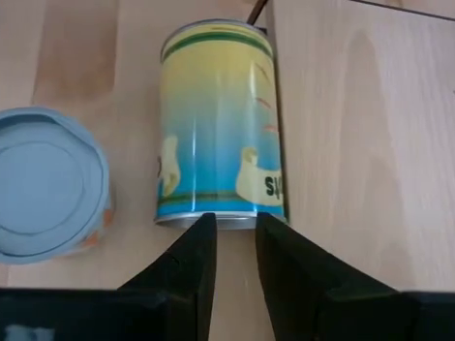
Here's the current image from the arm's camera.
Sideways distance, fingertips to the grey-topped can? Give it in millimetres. 88 mm left
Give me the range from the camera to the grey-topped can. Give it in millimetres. 133 mm
